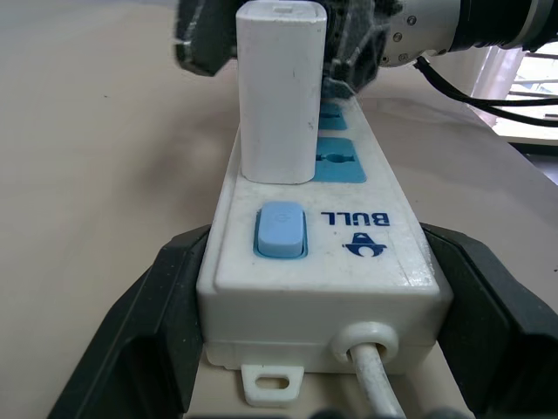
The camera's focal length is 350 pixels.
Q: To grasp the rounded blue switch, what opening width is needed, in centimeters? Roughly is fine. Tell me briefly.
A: The rounded blue switch measures 1 centimeter across.
